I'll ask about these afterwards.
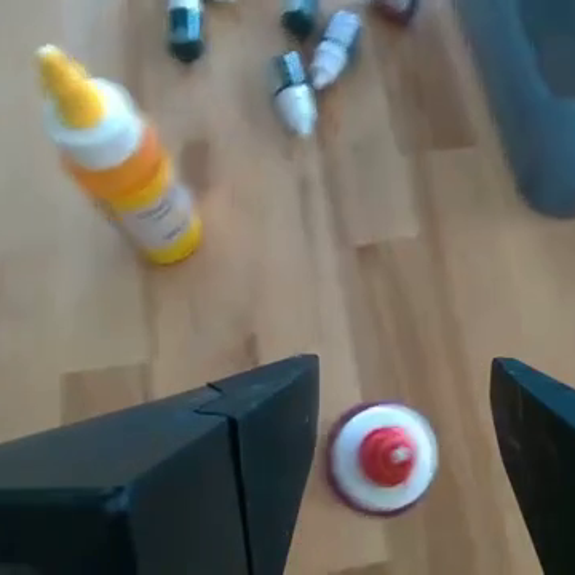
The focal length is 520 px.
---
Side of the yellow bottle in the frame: left.
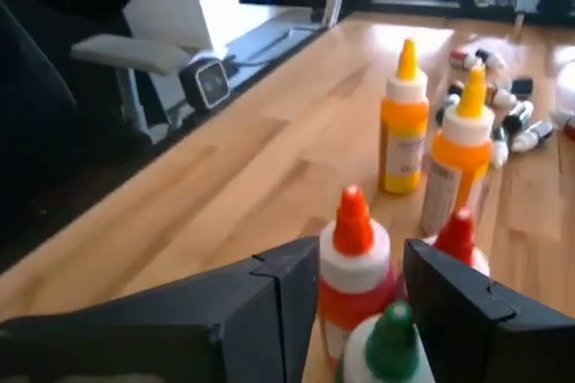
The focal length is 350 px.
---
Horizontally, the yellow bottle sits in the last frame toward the right.
